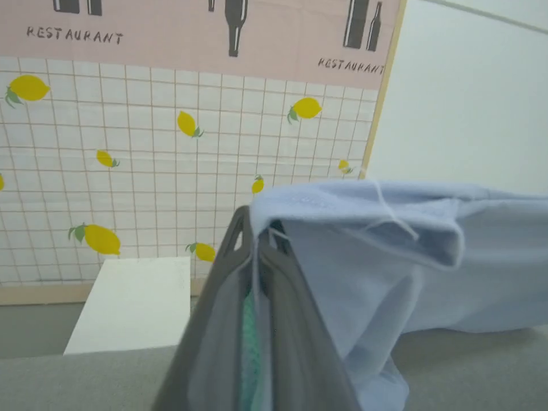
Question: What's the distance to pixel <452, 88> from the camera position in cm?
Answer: Pixel <452, 88> appears at a camera distance of 98.2 cm.

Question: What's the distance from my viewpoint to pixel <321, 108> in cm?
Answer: The depth at pixel <321, 108> is 68.5 cm.

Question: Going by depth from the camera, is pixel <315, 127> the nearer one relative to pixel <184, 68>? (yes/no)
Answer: No

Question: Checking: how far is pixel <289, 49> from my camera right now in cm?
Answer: The z-distance from the camera to pixel <289, 49> is 60.7 cm.

